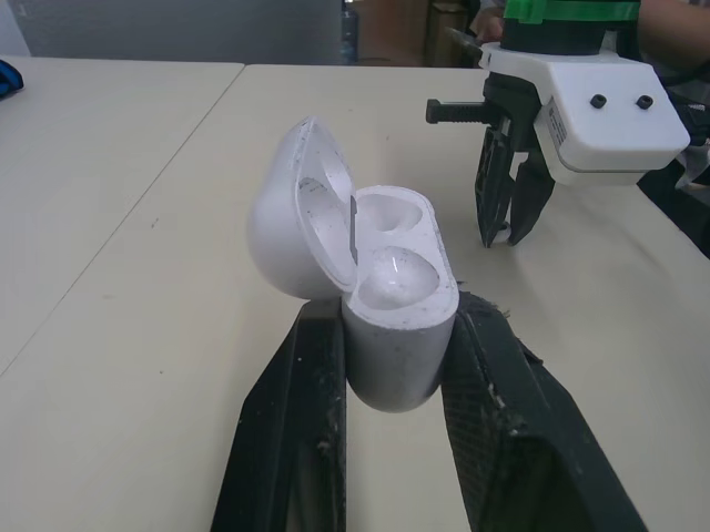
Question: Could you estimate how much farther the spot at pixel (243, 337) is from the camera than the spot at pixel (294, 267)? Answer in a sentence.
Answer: It's 15.8 centimeters farther away.

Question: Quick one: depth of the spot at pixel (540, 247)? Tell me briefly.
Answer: 29.9 centimeters from the camera.

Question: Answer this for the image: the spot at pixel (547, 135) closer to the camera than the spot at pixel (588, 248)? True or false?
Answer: true

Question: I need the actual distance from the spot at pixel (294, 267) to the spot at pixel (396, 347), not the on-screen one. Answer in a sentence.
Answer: The distance is about 2.2 centimeters.

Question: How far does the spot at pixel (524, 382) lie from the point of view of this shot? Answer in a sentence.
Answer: The depth is 6.4 centimeters.

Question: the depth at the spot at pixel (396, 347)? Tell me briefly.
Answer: Estimated at 7.3 centimeters.

